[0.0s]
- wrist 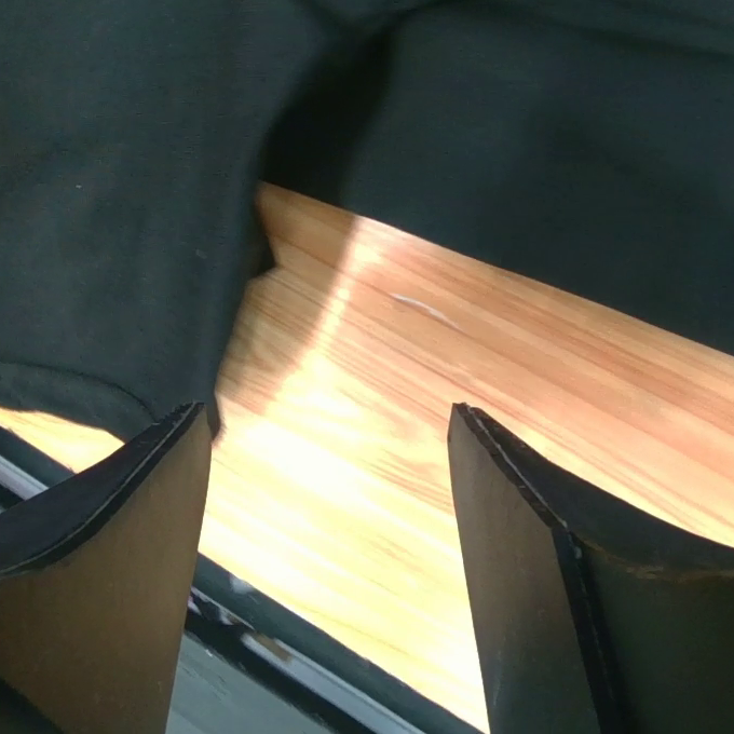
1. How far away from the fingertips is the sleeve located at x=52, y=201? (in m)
0.115 m
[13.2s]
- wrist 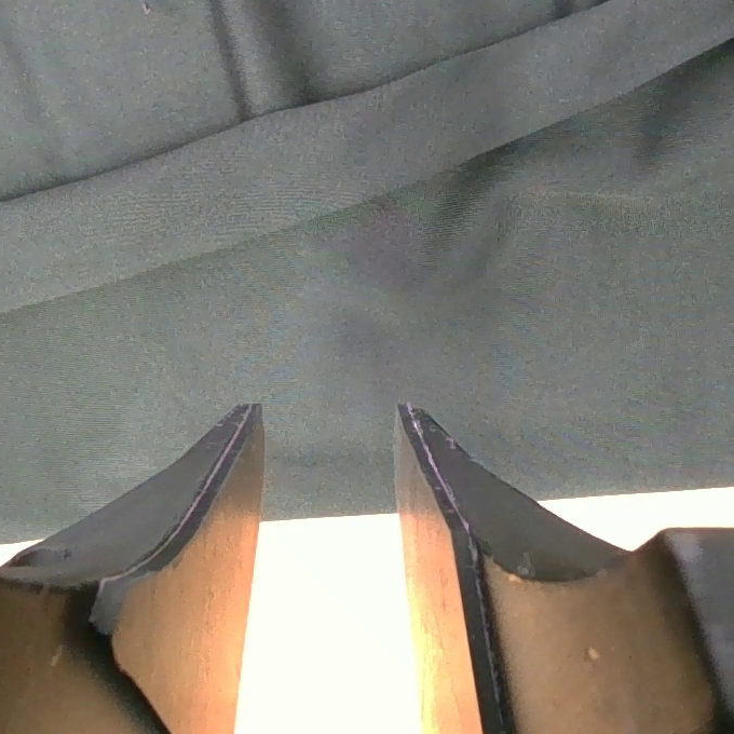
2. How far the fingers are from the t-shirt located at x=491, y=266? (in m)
0.064 m
